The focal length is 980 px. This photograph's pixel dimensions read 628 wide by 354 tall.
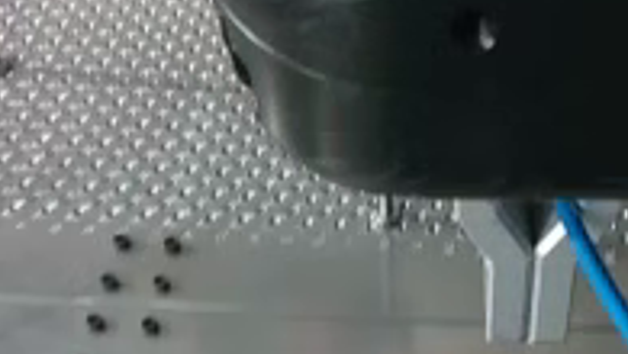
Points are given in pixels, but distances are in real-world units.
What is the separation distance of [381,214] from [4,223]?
23.0cm

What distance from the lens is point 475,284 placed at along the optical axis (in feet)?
1.89

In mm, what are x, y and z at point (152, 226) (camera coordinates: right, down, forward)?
(-98, 31, 624)

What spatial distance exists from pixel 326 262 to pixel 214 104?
0.534 feet

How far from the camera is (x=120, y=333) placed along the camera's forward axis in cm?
56.9

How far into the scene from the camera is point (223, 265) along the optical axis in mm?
599

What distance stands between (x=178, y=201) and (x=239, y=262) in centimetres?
6.6

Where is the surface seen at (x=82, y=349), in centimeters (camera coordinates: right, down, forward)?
(-12.8, 9.7, 56.4)

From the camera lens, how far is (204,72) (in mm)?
722

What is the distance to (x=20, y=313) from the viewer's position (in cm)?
58.4

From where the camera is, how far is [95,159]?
0.67m

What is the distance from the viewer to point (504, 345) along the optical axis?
543mm

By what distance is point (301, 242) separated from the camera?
607 millimetres

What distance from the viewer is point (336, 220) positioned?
61.8cm

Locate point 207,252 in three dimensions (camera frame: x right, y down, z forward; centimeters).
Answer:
(-6.4, 4.6, 60.6)

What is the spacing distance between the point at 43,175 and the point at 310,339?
21.9cm
